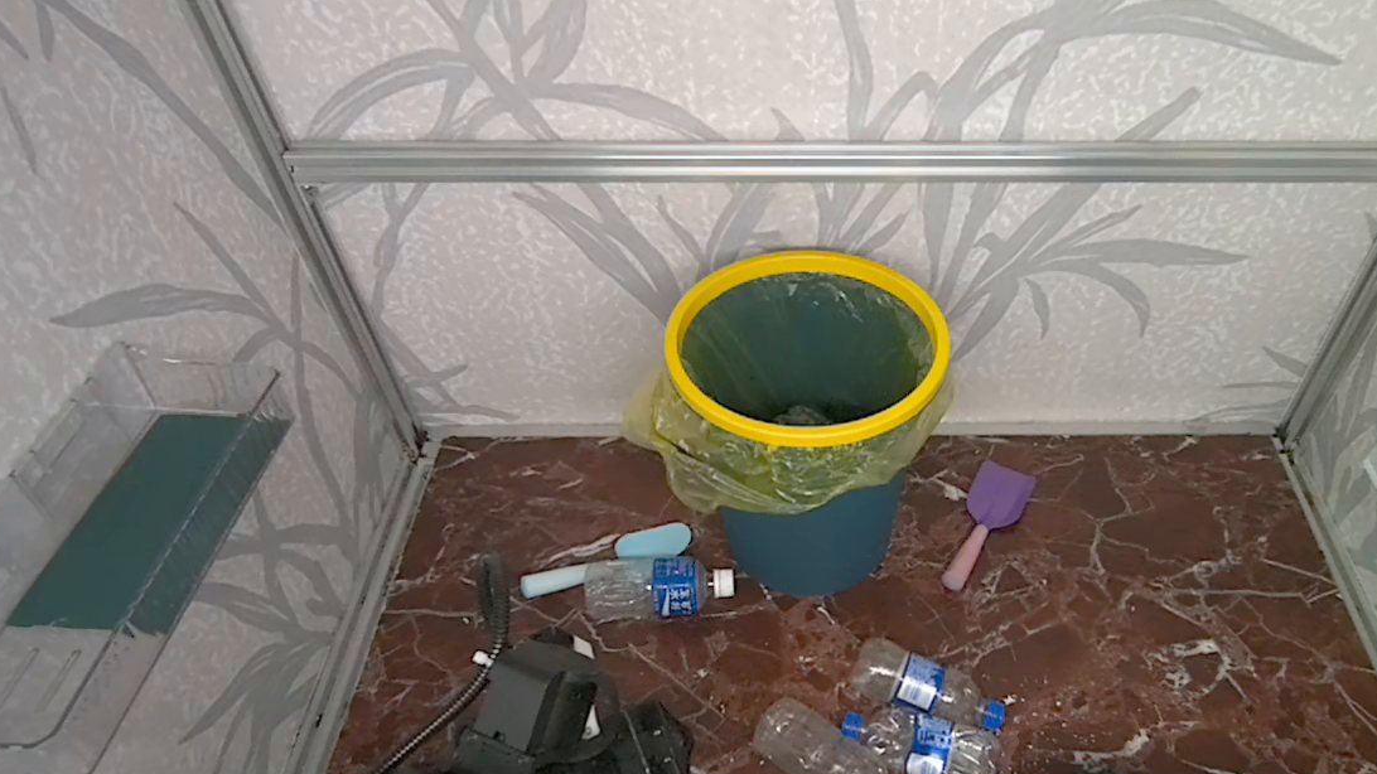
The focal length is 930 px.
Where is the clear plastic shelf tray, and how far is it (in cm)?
(20, 653), 64.4 cm
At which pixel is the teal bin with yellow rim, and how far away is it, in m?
(772, 347), 1.023 m
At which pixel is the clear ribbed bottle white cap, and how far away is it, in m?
(782, 729), 0.902 m
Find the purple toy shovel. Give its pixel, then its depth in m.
(998, 497), 1.166 m
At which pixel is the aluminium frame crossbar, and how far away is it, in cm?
(305, 161), 96.1 cm
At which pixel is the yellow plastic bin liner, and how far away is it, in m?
(748, 420), 0.825 m
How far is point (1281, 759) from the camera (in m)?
0.951
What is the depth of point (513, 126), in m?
0.960
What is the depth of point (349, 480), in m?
1.148
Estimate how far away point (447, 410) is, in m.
1.260
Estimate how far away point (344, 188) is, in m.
1.013
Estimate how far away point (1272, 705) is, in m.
0.986
